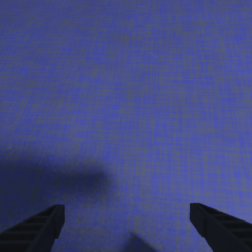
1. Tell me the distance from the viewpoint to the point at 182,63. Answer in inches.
about 12.1 inches
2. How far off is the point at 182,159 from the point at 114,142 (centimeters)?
about 7.2 centimeters
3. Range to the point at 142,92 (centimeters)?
about 28.4 centimeters
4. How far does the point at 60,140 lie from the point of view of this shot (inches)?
about 10.0 inches
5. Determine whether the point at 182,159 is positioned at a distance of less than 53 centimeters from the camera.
yes
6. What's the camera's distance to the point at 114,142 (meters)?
about 0.249 meters
